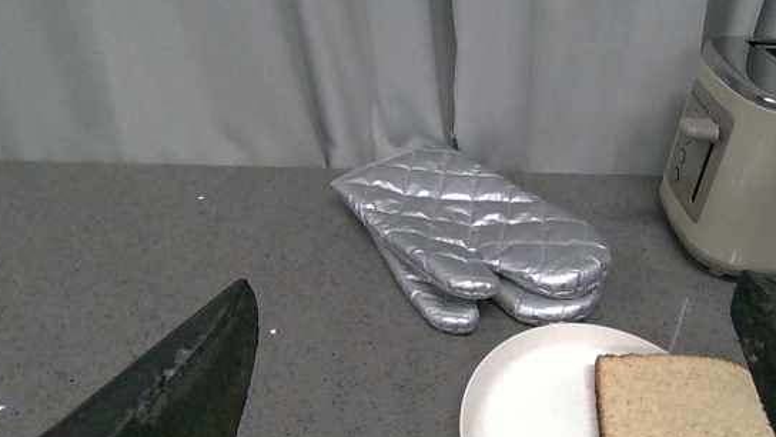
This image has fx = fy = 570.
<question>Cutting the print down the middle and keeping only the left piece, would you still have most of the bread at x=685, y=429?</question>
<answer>no</answer>
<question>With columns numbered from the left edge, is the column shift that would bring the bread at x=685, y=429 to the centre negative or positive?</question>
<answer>negative</answer>
